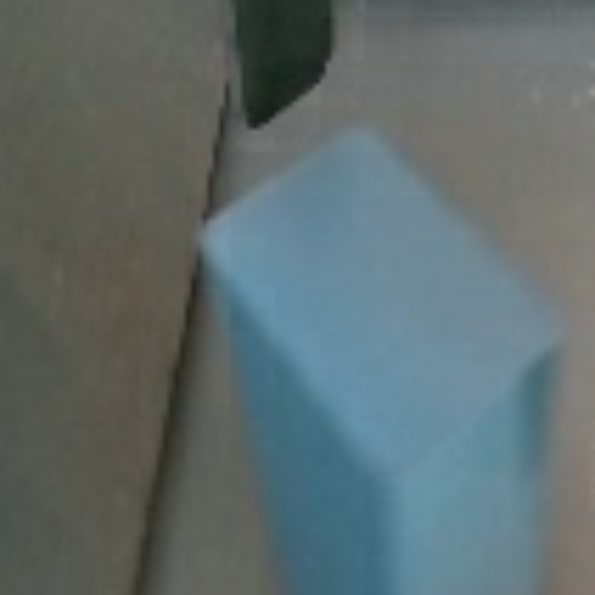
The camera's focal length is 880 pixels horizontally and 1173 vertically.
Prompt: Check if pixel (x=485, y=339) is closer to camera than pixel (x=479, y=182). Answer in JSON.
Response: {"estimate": true}

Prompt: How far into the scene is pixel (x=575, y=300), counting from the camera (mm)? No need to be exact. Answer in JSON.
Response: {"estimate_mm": 258}

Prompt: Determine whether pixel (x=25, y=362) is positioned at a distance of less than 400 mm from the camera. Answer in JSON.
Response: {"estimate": true}

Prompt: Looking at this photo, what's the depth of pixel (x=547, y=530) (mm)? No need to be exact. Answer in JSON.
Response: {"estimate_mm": 216}

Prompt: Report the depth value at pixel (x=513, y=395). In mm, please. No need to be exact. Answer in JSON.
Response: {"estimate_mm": 118}

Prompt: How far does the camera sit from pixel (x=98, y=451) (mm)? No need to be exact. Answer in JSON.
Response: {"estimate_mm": 225}

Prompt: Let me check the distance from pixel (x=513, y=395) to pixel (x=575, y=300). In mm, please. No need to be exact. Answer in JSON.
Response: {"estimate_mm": 150}

